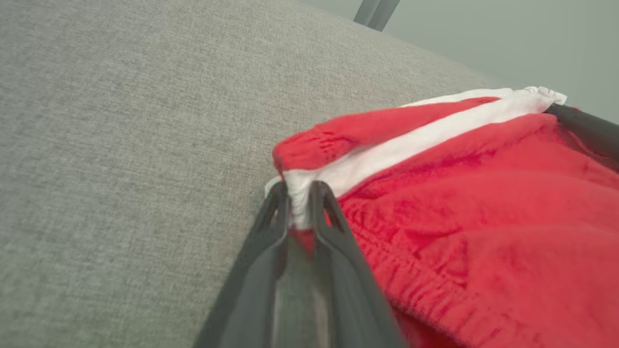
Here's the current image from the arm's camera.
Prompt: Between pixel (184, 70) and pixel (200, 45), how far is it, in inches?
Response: 1.0

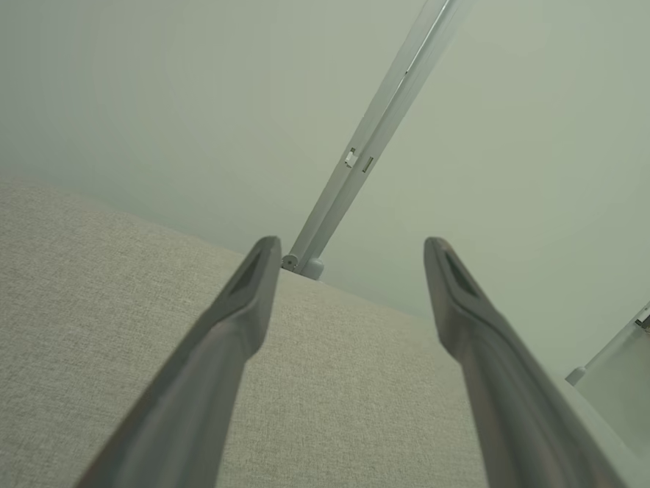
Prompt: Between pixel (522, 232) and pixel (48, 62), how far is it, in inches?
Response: 39.0

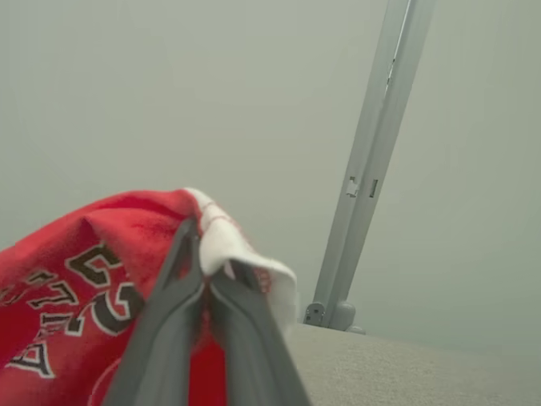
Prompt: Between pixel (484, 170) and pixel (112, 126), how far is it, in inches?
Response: 26.3

